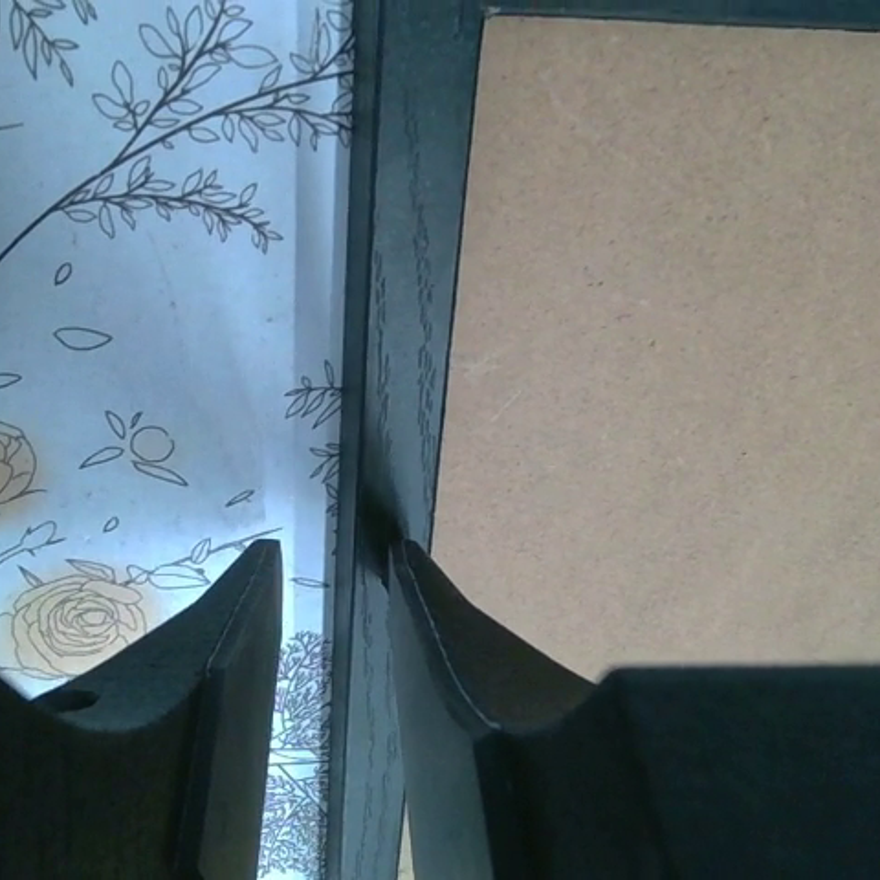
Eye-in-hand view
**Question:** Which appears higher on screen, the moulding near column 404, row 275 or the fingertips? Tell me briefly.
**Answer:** The moulding near column 404, row 275 is higher in the camera image.

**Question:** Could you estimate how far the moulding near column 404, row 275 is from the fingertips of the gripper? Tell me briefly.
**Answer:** roughly 2.0 inches

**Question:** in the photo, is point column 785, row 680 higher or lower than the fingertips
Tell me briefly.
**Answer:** Point column 785, row 680 is lower in the photo.

